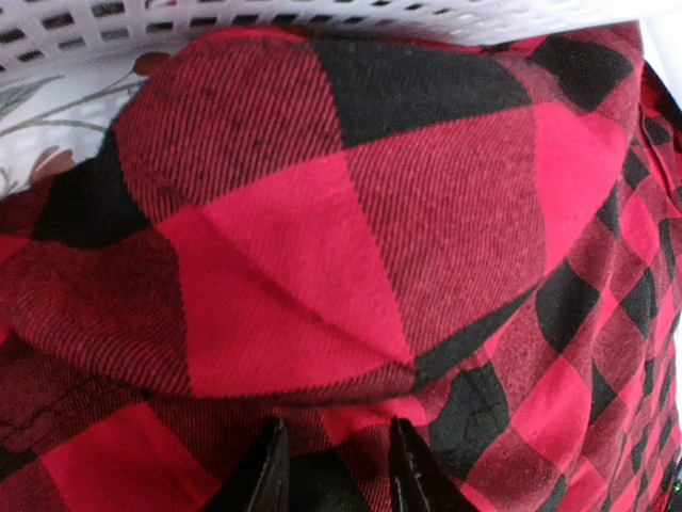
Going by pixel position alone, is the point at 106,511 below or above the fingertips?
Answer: Below.
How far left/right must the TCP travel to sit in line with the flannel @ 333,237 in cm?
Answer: 0.1 centimeters to the left.
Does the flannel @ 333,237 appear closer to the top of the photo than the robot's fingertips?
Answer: Yes.
